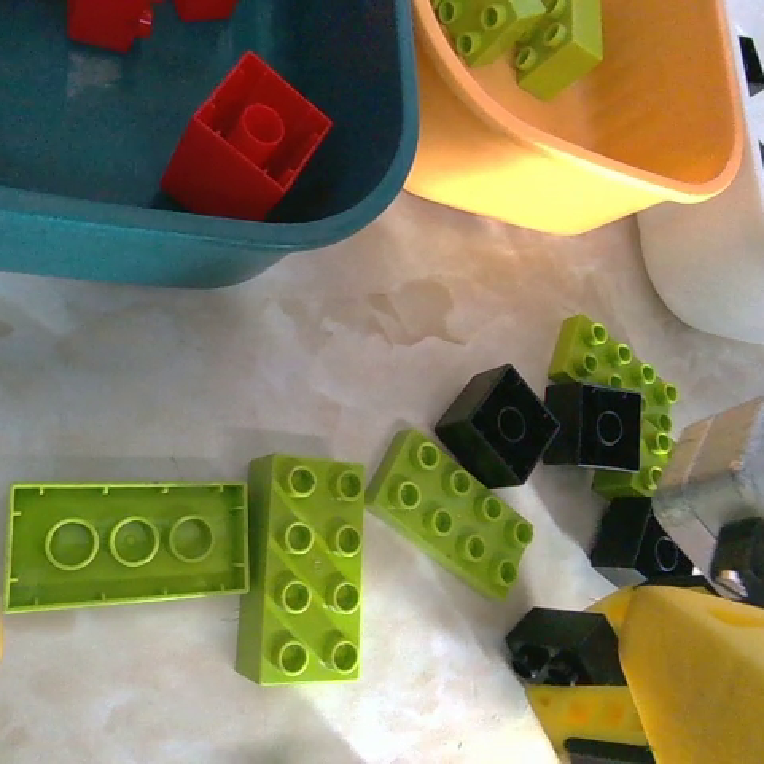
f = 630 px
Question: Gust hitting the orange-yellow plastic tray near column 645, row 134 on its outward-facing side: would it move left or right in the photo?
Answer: Left.

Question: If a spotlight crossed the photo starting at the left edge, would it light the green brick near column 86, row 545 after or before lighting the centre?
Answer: Before.

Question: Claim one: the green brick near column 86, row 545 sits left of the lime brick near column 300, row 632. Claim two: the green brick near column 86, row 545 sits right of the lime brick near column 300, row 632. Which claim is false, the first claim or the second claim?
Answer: The second claim.

